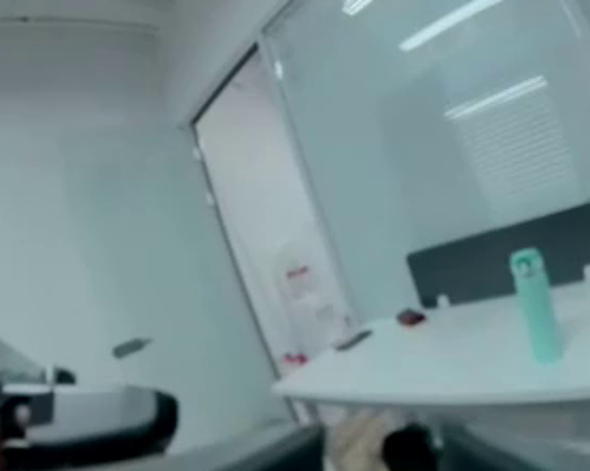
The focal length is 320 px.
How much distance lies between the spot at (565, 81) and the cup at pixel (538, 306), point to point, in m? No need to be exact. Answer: 0.76 meters
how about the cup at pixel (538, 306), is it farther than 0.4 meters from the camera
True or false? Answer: True
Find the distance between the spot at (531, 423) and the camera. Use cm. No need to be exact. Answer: 93 centimeters
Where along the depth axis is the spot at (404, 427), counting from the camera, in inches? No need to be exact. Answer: 47 inches
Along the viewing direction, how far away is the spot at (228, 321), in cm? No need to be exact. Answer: 214 centimeters
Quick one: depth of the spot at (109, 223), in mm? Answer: 1936 millimeters
